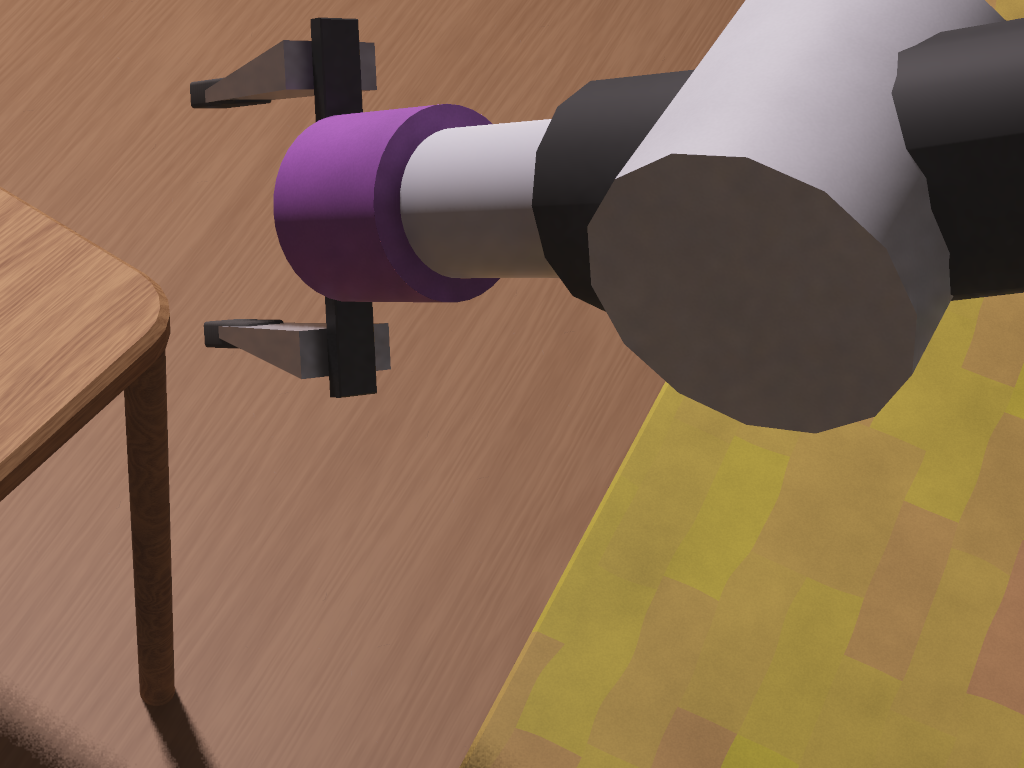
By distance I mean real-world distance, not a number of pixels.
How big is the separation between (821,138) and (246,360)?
1.449 meters

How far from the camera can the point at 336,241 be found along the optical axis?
1.988 feet

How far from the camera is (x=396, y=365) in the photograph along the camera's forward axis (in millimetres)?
1884

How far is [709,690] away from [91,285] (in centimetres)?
68.4

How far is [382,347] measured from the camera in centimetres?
66.4

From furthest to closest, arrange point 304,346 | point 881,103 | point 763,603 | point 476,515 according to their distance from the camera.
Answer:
point 476,515
point 763,603
point 304,346
point 881,103

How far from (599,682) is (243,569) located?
1031mm

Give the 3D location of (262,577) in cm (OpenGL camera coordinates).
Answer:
(-21.2, -16.4, -171.6)

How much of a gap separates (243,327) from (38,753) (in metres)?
1.002

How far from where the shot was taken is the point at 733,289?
0.476 m

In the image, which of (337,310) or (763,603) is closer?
(337,310)

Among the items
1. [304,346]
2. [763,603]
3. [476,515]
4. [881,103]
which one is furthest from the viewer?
[476,515]

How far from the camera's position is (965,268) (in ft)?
1.545

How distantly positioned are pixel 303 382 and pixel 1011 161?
1439 millimetres

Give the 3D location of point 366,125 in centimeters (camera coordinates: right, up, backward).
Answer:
(-4.4, 7.8, -60.8)

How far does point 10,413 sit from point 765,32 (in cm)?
82.6

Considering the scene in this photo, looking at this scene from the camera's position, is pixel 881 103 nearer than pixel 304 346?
Yes

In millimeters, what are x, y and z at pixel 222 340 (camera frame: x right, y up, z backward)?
(-99, 15, -692)

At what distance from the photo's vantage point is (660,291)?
19.21 inches

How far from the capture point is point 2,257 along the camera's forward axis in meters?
1.301

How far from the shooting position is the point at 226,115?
2075 mm

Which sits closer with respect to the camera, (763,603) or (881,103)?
(881,103)

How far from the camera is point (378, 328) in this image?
2.174 ft
